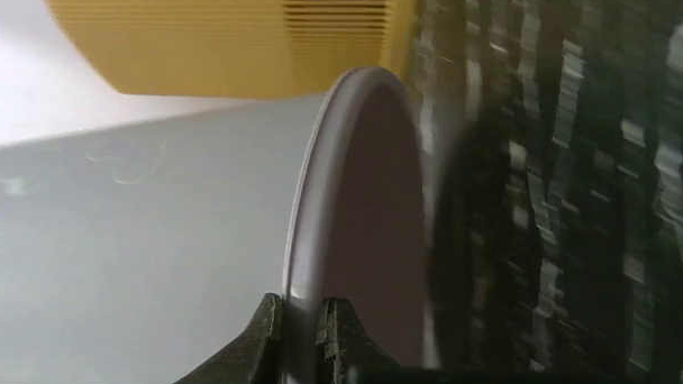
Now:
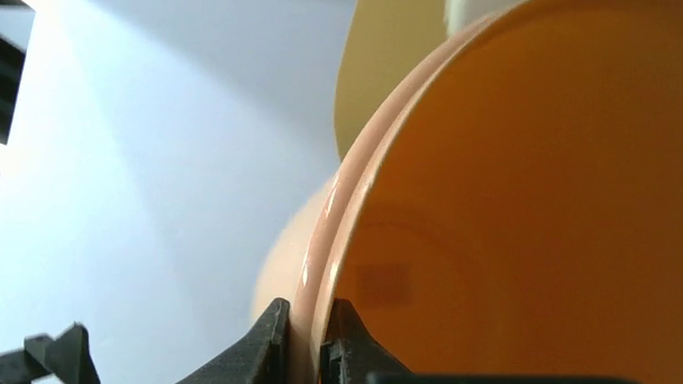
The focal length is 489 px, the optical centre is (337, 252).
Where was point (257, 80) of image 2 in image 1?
[38, 20]
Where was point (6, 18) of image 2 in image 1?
out of view
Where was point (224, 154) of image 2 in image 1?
[19, 115]
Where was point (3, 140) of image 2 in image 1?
out of view
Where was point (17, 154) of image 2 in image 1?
out of view
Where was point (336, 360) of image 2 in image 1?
on the gripper
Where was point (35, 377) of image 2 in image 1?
out of view
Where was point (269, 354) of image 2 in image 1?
on the gripper
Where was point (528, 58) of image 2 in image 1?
out of view
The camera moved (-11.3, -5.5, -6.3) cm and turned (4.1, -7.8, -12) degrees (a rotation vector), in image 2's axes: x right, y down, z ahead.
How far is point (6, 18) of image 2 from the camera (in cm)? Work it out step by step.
In image 1: out of view, so can't triangulate
Depth by eye ≈ 106.0 cm
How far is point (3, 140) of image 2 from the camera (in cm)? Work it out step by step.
In image 1: out of view, so can't triangulate
Depth by eye ≈ 210.1 cm
